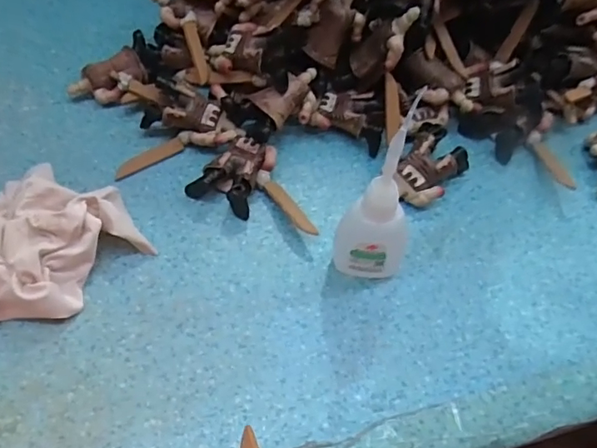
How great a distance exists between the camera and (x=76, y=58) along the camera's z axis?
13.43 inches

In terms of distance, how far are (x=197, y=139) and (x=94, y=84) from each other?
3.01 inches

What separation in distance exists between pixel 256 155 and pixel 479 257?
136 mm

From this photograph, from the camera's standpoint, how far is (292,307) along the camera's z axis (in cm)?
26.7

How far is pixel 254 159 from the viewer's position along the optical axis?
0.297m

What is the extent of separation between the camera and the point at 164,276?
265 millimetres

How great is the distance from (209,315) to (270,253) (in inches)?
1.90

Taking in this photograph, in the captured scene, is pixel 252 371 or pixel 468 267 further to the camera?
pixel 468 267

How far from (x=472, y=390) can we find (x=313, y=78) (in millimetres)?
196

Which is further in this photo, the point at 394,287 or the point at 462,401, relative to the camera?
the point at 394,287

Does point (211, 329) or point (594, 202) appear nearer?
point (211, 329)

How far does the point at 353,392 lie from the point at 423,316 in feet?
0.186

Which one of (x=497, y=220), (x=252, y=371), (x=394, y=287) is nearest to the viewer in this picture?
(x=252, y=371)

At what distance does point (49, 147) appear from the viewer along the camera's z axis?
29.9cm

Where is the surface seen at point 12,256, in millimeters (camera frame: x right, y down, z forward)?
(-134, 15, 234)

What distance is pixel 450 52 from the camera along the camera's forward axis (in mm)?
334

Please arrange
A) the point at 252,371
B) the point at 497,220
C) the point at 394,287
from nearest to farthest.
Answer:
the point at 252,371
the point at 394,287
the point at 497,220

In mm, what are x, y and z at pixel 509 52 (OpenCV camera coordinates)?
(134, -109, 346)

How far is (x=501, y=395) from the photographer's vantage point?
256 millimetres

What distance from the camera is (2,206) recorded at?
25.2 cm

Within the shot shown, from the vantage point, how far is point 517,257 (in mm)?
298

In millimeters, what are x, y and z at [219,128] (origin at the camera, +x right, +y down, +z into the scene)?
(-48, -57, 308)

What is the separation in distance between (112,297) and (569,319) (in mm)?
237
